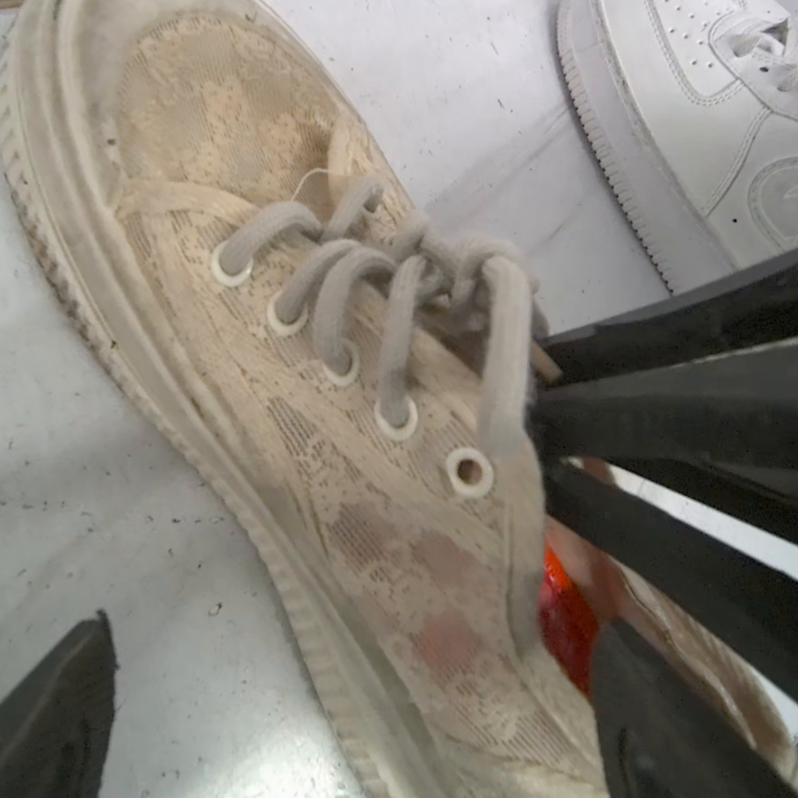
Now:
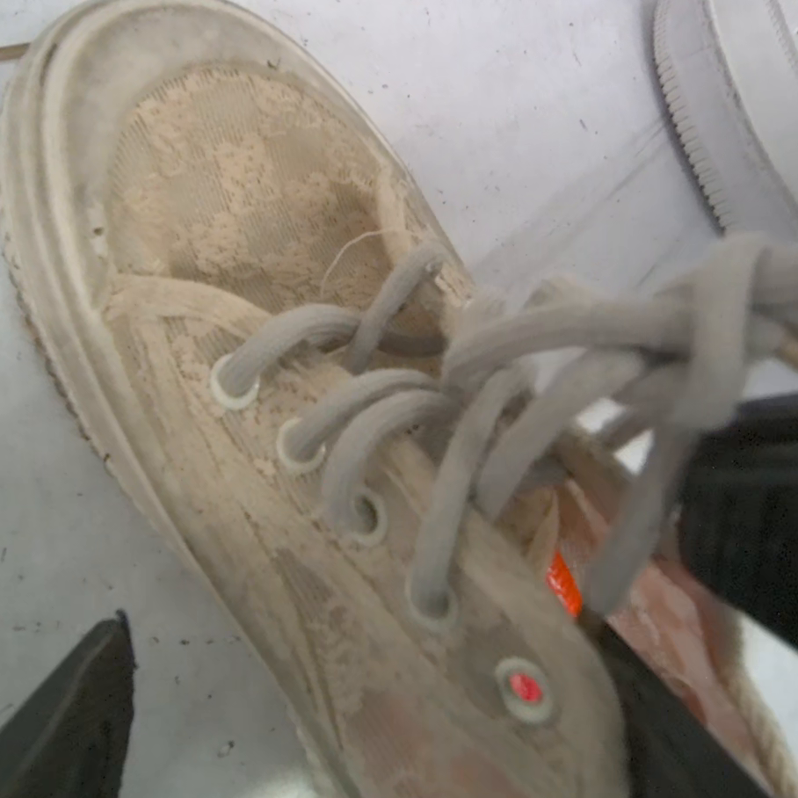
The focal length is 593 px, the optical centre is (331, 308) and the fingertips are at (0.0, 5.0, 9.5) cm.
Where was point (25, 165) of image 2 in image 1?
[40, 87]
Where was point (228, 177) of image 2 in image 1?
[212, 112]
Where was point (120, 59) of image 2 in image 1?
[123, 1]
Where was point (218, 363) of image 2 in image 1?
[217, 248]
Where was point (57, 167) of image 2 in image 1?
[72, 88]
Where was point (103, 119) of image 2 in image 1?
[111, 49]
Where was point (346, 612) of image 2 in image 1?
[326, 444]
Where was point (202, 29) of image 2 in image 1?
out of view
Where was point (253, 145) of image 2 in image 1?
[233, 86]
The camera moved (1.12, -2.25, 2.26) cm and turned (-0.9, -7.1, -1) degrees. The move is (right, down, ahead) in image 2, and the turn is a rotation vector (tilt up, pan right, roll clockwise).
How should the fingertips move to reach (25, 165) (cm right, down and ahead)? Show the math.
Match in image 1: (40, 87)
Lens distortion: small
Corrected for the turn = (40, 87) rotated by (0.9, 7.1, 1) degrees = (129, 84)
Disparity in x = 129 - 25 = 104 px
Pixels from centre = 129 - 331 = -202 px
Depth = (focal length · move right - pixels from centre · move ahead) / disparity = (593 · 1.12 - (-202) · 2.26) / 104 = (664.16 - (-456.52)) / 104 = 1120.68 / 104 = 10.8 cm
Right of the camera = (x - centre x) · depth / focal length = (25 - 331) · 10.8 / 593 = -5.6 cm
Down from the camera = (y - centre y) · depth / focal length = (165 - 308) · 10.8 / 593 = -2.6 cm
From the fingertips = (right, down, depth) - fingertips = (-5.6, -2.6, 10.8) - (0.0, 5.0, 9.5) = (-5.6, -7.6, 1.3) cm
Would closing now pinch that exact spot? no
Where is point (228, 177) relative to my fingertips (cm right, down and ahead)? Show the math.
Match in image 1: (212, 112)
Lens distortion: small
Corrected for the turn = (212, 112) rotated by (0.9, 7.1, 1) degrees = (290, 104)
Disparity in y = 104 - 177 = -73 px
Pixels from centre = 104 - 308 = -204 px
Depth = (focal length · move down - pixels from centre · move ahead) / disparity = (593 · (-2.25) - (-204) · 2.26) / (-73) = (-1334.25 - (-461.04)) / (-73) = -873.21 / (-73) = 12.0 cm
Right of the camera = (x - centre x) · depth / focal length = (228 - 331) · 12.0 / 593 = -2.1 cm
Down from the camera = (y - centre y) · depth / focal length = (177 - 308) · 12.0 / 593 = -2.7 cm
From the fingertips = (right, down, depth) - fingertips = (-2.1, -2.7, 12.0) - (0.0, 5.0, 9.5) = (-2.1, -7.7, 2.5) cm
Would closing now pinch that exact spot? no
